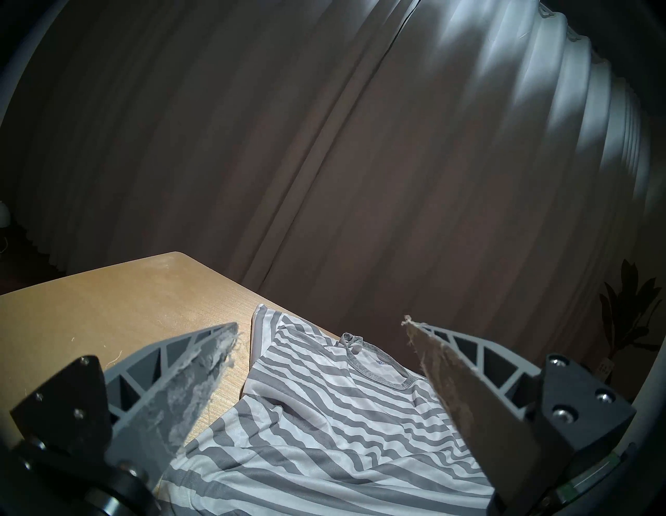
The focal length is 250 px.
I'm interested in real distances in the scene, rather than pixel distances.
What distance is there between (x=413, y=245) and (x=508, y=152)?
620 mm

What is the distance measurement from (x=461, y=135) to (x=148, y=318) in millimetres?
1276

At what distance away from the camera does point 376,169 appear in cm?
107.2

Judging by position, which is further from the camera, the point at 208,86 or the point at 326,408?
the point at 208,86

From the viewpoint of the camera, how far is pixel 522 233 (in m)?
1.07

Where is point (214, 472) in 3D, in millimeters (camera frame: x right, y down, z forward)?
(-89, 170, 167)

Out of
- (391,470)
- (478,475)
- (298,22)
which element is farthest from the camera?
(298,22)

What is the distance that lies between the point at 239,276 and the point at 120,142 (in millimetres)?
865

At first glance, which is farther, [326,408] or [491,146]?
[491,146]

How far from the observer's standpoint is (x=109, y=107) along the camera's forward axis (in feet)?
3.29

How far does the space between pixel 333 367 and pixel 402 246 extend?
2.672 feet

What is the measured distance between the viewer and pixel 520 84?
101.1 cm

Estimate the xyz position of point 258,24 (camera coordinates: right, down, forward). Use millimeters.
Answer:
(-310, -1038, 963)

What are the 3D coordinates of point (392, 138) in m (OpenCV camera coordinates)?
(0.276, -0.508, 1.056)

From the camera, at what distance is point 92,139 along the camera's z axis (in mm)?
1020

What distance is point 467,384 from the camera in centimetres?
7.0

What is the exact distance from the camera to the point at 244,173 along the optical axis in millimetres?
1047

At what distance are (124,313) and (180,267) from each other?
0.20 m

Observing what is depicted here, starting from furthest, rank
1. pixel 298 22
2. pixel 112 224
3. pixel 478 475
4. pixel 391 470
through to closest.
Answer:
pixel 112 224, pixel 298 22, pixel 478 475, pixel 391 470

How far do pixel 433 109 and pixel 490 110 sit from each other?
0.28 m

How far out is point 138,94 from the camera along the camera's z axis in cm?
100.0

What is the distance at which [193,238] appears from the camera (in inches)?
42.76

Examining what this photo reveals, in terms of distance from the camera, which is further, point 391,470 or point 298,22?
point 298,22
